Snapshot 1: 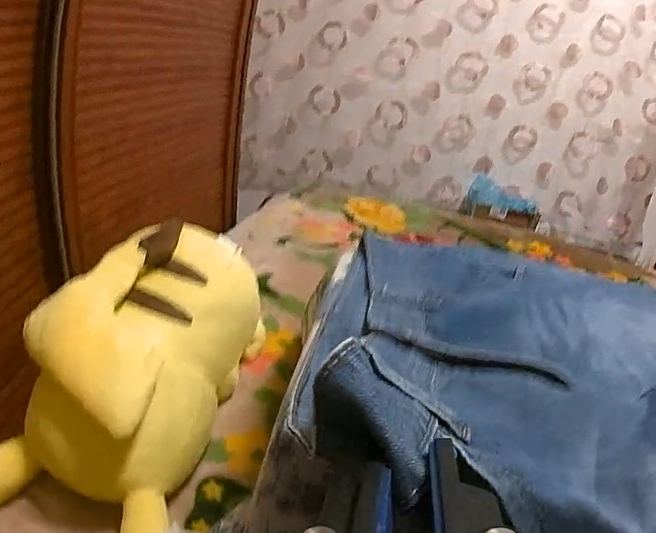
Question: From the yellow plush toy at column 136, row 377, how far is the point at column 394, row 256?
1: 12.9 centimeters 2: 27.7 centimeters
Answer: 2

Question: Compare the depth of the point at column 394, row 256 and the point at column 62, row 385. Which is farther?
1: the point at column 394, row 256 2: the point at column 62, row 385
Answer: 1

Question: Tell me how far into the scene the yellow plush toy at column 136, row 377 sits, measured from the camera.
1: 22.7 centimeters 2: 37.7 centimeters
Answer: 2

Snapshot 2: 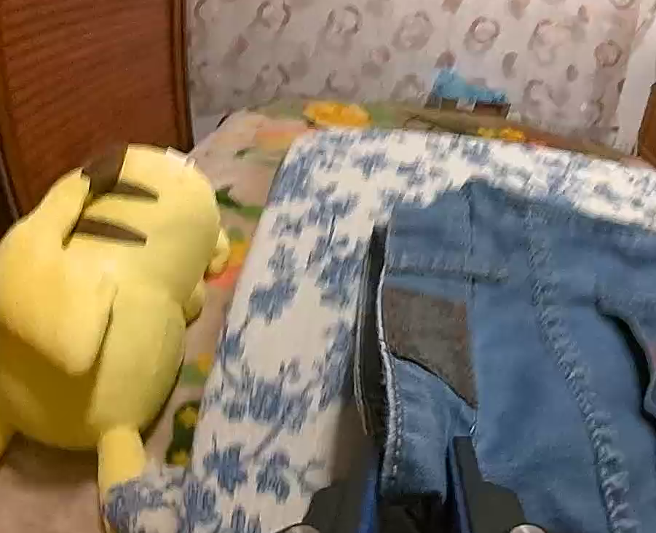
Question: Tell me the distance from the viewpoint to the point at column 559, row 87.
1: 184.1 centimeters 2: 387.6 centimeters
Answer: 1

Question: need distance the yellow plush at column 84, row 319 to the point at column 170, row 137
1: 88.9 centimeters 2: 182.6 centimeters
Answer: 1

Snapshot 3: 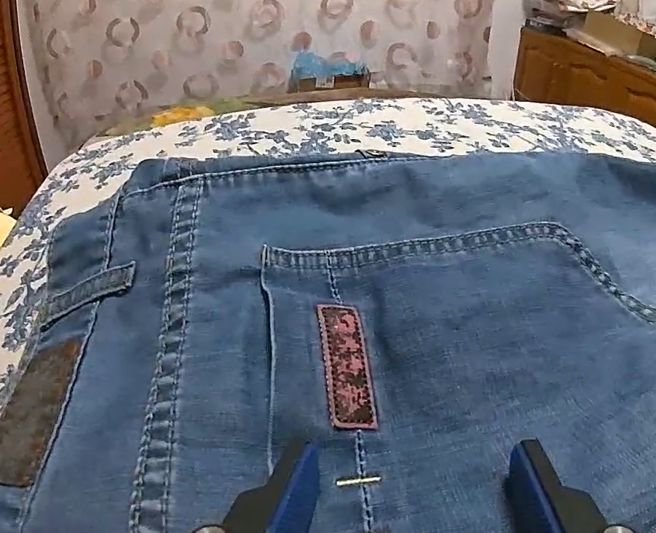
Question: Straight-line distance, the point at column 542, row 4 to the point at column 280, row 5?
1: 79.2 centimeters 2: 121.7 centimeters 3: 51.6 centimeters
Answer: 2

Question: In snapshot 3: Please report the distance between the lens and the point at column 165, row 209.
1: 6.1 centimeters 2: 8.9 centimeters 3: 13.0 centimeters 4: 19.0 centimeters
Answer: 4

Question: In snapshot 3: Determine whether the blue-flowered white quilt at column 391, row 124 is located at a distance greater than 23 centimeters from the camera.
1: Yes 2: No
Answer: 1

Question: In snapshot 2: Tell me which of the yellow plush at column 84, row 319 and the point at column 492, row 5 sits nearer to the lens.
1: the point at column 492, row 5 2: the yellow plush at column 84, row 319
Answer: 2

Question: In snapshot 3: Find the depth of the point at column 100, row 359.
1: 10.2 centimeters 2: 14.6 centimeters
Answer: 2

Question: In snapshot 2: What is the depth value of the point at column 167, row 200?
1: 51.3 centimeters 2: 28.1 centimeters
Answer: 1

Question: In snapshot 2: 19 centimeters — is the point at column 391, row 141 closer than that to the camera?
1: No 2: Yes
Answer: 1

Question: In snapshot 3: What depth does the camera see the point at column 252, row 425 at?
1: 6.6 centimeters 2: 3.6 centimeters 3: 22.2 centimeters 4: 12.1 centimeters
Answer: 4

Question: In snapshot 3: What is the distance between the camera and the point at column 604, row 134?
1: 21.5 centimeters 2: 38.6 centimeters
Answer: 2

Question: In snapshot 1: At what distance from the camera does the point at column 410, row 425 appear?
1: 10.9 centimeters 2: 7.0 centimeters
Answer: 1

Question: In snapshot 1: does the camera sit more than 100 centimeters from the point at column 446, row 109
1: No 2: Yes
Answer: 2

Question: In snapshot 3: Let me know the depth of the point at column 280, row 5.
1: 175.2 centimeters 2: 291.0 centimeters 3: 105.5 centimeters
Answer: 1

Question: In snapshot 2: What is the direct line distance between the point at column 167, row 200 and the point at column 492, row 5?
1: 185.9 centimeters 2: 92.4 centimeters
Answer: 1

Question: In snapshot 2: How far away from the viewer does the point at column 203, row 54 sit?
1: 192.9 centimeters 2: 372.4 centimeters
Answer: 1

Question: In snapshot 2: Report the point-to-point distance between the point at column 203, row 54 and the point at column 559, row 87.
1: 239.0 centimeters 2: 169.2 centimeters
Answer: 2

